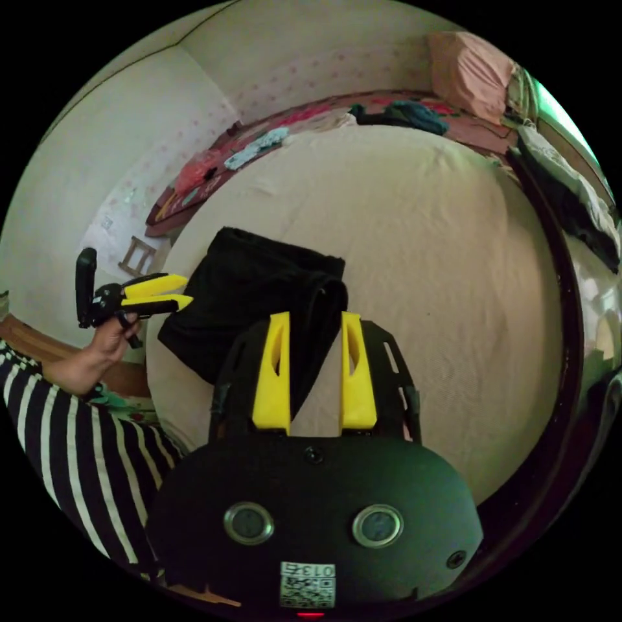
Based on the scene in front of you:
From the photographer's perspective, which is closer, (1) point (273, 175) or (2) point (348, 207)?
(2) point (348, 207)

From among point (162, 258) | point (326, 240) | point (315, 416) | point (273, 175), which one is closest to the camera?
point (315, 416)

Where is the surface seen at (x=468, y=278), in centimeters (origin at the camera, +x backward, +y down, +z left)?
(-20.6, -5.6, -22.9)

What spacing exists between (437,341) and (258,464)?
240 mm

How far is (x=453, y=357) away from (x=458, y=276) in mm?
118

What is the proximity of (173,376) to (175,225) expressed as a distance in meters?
1.763

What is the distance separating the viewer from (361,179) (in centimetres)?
33.9

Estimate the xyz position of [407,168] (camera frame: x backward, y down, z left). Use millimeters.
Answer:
(-306, -345, -220)

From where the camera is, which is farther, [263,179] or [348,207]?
[263,179]

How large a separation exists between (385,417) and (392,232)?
0.299 meters

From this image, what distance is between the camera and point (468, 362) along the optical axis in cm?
17.8

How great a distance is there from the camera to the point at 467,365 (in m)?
0.177

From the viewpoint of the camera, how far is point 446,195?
0.829 feet

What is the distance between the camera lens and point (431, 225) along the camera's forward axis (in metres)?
0.249

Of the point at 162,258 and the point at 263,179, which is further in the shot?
the point at 162,258

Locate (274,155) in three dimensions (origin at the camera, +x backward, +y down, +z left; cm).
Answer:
(-56.9, -67.0, 16.1)

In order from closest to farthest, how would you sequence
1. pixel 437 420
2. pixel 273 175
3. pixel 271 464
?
pixel 271 464 < pixel 437 420 < pixel 273 175

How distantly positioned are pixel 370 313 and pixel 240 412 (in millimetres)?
219

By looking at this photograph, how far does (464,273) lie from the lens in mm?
210

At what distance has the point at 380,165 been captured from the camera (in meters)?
0.336

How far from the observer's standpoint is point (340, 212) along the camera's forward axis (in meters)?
0.327

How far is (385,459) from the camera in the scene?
0.043 meters

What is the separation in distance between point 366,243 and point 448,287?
0.148 metres
